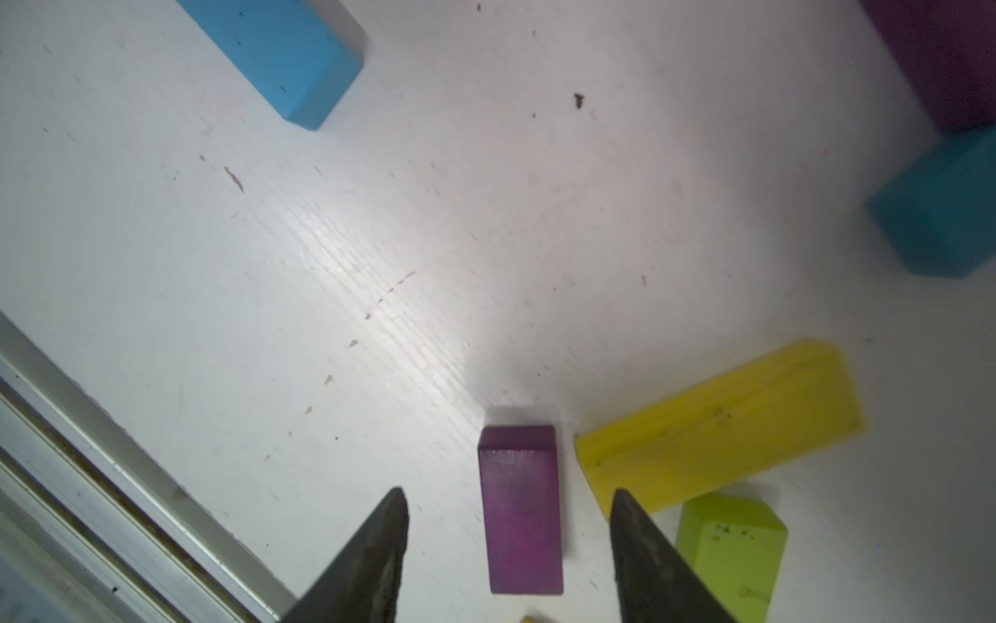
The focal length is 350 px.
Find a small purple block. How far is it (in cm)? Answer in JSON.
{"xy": [520, 506], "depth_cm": 12.8}
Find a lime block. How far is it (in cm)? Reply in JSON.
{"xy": [727, 551], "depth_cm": 12.6}
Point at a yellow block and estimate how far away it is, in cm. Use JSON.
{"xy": [716, 425], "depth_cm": 11.7}
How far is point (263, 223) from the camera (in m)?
0.131
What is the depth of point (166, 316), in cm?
14.3
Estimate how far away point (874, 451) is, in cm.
12.8
